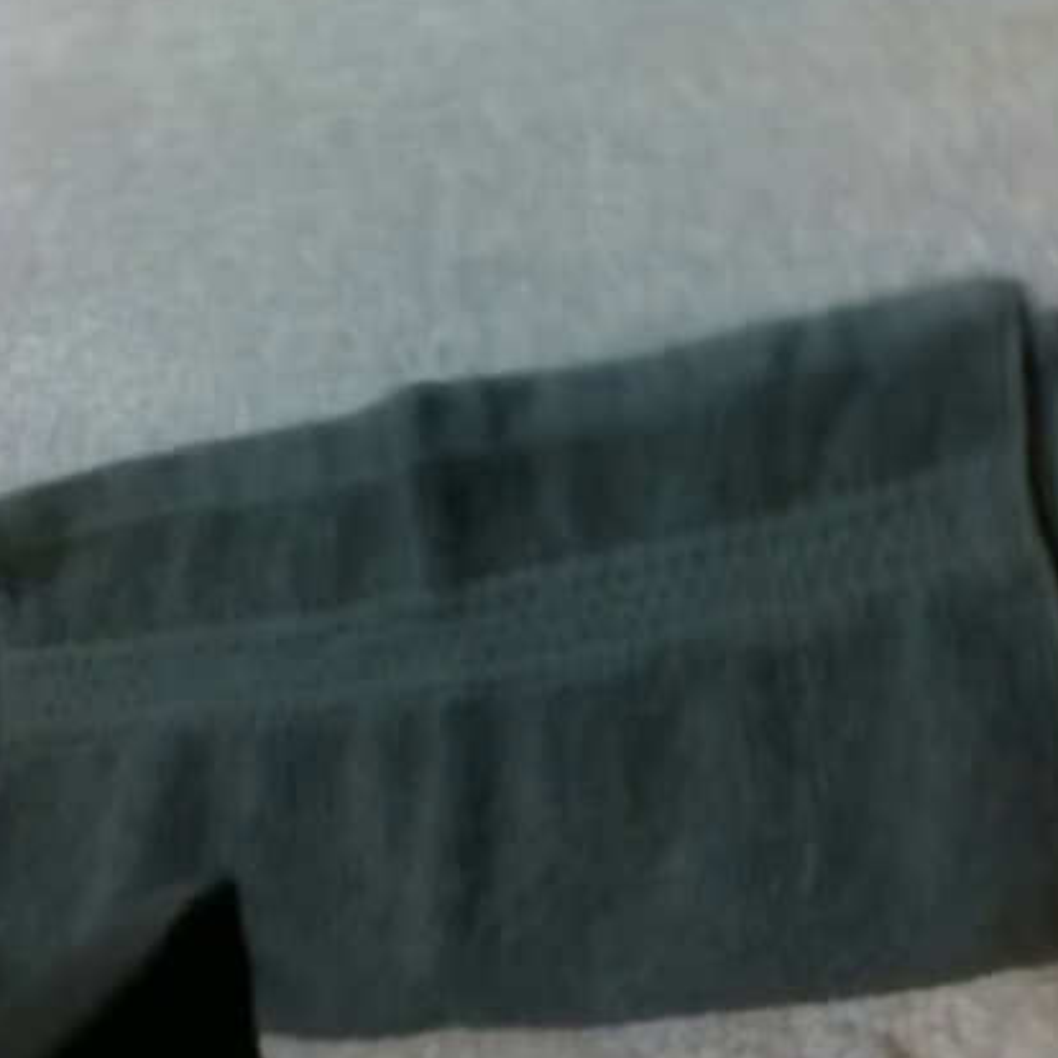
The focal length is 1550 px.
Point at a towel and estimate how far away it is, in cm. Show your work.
Pixel: (683, 678)
Endpoints: (456, 384), (542, 1023)
Apparent size = sqrt((542 - 456)**2 + (1023 - 384)**2) = 645 px
Physical size ~ 14.5 cm
Distance = focal length * physical size / apparent size = 1550 * 14.5 / 645 = 34.8 cm
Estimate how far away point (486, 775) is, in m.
0.344
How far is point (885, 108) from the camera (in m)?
0.328
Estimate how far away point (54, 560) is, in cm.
40.8
